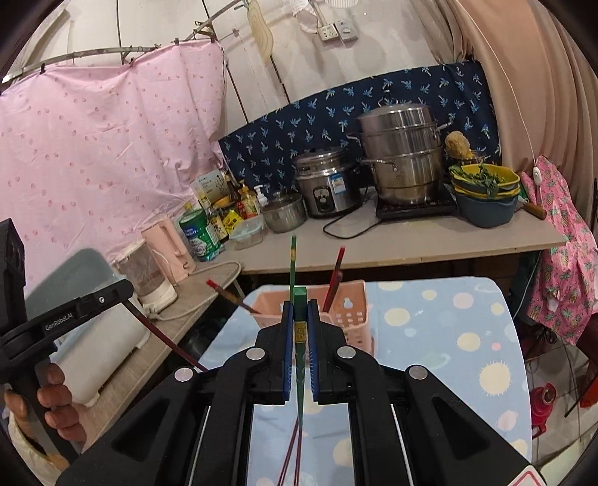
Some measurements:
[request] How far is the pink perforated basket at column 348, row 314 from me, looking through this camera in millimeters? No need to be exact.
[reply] 395 mm
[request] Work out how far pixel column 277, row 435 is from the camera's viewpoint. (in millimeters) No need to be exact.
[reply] 287 mm
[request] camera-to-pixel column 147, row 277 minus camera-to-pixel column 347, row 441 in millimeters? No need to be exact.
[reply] 549 mm
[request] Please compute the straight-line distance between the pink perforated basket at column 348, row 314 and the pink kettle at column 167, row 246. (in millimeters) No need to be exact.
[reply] 688 mm
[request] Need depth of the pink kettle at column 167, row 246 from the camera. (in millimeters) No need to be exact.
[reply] 753 mm
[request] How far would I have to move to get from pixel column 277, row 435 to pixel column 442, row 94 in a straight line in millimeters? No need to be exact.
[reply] 1242 mm
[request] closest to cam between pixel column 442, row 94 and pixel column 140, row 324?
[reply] pixel column 140, row 324
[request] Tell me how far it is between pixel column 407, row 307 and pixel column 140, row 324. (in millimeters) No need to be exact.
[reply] 670 mm
